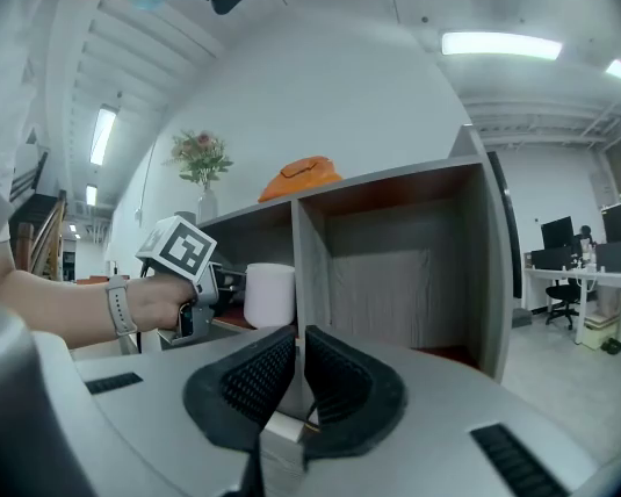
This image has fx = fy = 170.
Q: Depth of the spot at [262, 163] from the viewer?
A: 18.5 inches
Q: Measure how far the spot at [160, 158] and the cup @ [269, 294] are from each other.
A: 61.3 inches
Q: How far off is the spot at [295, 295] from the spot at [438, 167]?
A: 10.0 inches
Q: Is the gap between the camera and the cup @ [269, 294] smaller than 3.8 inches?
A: No
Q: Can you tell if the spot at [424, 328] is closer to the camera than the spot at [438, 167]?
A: No
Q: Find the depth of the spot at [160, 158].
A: 39.7 inches
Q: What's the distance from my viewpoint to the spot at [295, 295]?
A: 10.0 inches
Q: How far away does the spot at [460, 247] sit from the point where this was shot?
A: 9.7 inches
